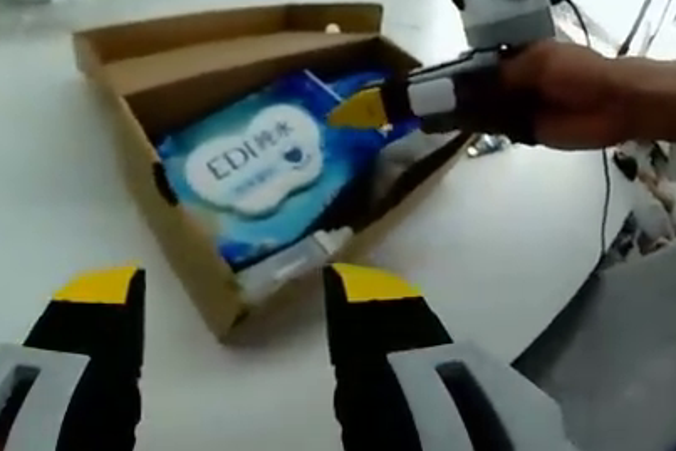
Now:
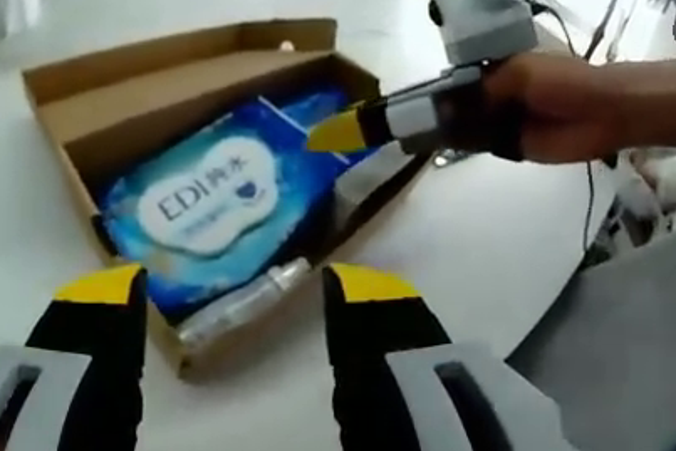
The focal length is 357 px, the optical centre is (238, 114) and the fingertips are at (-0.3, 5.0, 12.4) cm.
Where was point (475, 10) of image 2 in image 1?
out of view
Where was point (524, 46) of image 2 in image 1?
[542, 34]
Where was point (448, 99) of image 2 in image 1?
[467, 81]
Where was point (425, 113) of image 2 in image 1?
[445, 93]
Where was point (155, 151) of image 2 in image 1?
[203, 113]
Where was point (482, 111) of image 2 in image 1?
[498, 95]
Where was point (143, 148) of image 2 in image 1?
[193, 109]
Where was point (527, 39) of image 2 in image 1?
[545, 28]
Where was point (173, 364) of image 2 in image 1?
[220, 324]
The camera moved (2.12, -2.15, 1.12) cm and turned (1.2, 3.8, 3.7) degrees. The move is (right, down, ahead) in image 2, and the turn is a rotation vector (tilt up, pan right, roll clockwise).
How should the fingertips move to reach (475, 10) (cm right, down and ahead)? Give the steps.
In image 1: out of view, so can't triangulate
Depth by eye ≈ 16.8 cm
Right of the camera ≈ 13.9 cm
Down from the camera ≈ -6.1 cm
Offset = (right, down, depth) - fingertips = (13.9, -6.1, 16.8) - (-0.3, 5.0, 12.4) = (14.2, -11.1, 4.4) cm
Between the fingers? no
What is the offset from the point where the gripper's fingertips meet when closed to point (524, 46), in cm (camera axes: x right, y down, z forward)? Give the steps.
In image 1: (542, 34)
Lens distortion: too large to triangulate
Depth by eye ≈ 15.4 cm
Right of the camera ≈ 16.6 cm
Down from the camera ≈ -4.0 cm
Offset = (right, down, depth) - fingertips = (16.6, -4.0, 15.4) - (-0.3, 5.0, 12.4) = (16.9, -9.0, 3.0) cm
Between the fingers? no
